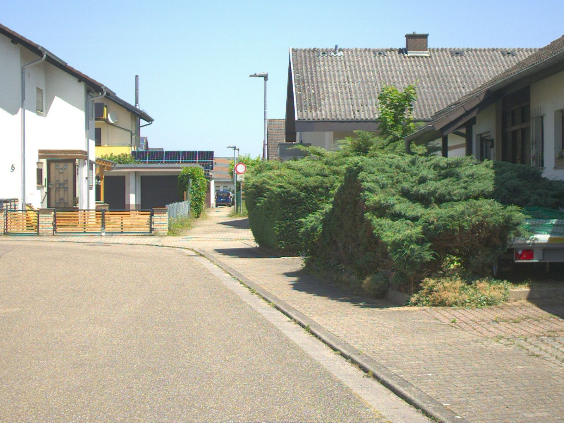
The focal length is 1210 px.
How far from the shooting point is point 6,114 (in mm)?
42317

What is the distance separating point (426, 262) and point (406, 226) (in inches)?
41.7

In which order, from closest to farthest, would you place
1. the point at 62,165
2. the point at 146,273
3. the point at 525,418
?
1. the point at 525,418
2. the point at 146,273
3. the point at 62,165

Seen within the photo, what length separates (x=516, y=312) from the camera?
1490cm

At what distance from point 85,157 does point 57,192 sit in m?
1.73

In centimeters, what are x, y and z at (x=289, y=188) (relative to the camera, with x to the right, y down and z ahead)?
(16, -50, 2625)

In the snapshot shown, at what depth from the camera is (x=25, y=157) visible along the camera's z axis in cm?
4234

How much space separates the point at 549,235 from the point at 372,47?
34359mm

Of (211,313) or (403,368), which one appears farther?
(211,313)

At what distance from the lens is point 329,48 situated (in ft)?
161

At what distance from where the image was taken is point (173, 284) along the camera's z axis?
762 inches

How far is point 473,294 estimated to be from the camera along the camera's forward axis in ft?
49.7

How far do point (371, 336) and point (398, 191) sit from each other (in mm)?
4830

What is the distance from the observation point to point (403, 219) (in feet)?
54.4

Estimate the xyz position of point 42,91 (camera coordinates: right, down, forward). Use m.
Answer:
(-8.81, -4.38, 44.40)

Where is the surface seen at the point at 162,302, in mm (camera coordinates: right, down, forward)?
(-1609, 1224, 16270)

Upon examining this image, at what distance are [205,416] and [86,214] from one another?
104 ft

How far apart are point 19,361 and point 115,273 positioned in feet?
35.8

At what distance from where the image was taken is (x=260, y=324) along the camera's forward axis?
547 inches

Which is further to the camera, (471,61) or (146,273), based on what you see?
(471,61)

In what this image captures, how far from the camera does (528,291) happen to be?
609 inches

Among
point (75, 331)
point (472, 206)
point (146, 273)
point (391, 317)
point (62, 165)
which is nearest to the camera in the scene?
point (75, 331)

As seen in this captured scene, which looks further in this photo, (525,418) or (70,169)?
(70,169)
